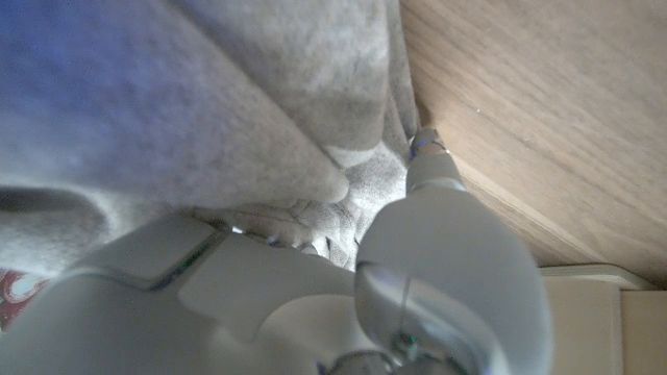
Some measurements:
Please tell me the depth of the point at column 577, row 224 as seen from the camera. Measured from the camera, the point at column 577, row 224 is 18.2 cm away.
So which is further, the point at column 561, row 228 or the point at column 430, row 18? Comparing how far the point at column 561, row 228 and the point at column 430, row 18 are from the camera, the farther is the point at column 561, row 228.
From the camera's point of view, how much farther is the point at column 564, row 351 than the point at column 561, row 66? From the viewpoint, the point at column 564, row 351 is farther than the point at column 561, row 66 by approximately 7.0 cm.
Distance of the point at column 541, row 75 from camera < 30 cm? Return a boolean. True
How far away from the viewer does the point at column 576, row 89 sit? From the viewpoint of this photo, the point at column 576, row 89 is 12.4 cm away.
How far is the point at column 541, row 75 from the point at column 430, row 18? The distance from the point at column 541, row 75 to the point at column 430, row 18 is 6.6 cm.
